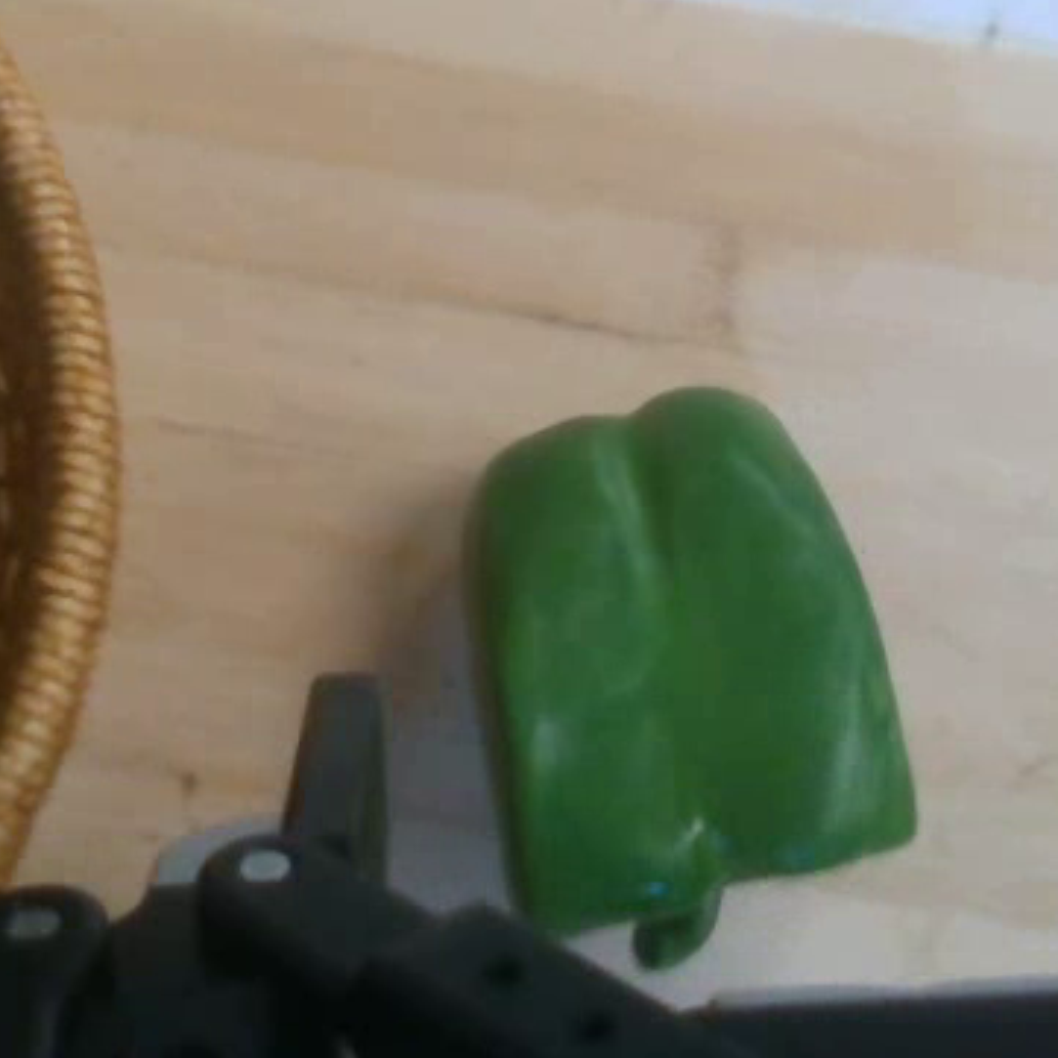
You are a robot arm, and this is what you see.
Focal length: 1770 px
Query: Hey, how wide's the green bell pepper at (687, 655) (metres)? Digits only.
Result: 0.057
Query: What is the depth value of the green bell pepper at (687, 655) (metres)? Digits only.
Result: 0.257
